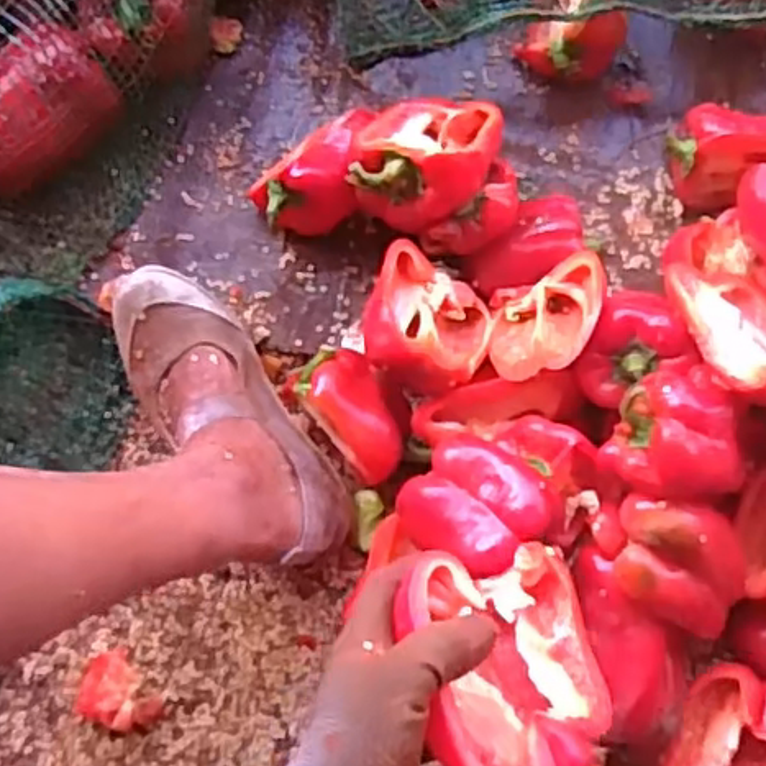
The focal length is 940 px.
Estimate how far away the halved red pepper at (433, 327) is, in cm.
64.1
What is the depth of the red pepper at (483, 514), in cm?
58.2
